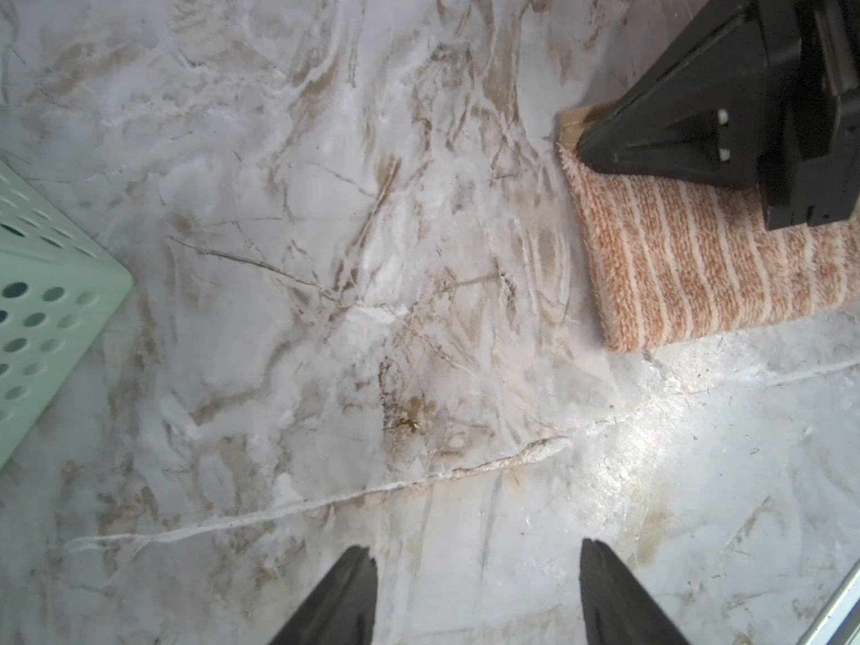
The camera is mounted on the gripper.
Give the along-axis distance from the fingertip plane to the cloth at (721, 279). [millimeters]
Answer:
approx. 128 mm
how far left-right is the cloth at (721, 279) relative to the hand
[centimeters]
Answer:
right by 13 cm
